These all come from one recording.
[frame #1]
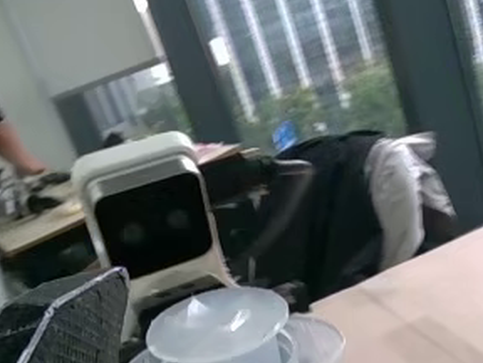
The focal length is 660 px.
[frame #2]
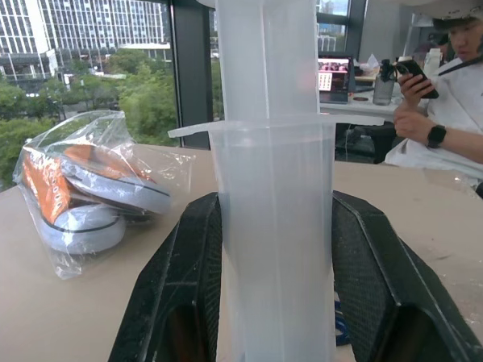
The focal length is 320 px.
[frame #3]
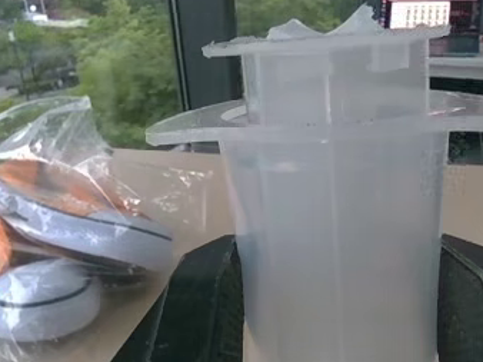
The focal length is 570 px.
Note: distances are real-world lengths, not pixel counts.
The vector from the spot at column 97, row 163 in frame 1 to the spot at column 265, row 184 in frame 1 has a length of 7 cm.
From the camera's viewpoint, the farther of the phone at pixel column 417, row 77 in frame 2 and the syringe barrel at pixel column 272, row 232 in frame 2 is the phone.
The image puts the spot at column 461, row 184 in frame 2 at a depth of 56 cm.
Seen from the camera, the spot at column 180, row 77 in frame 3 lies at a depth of 113 cm.
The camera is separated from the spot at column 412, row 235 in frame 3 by 9 cm.
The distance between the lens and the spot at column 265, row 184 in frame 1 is 28 cm.
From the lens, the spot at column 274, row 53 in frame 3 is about 9 cm away.
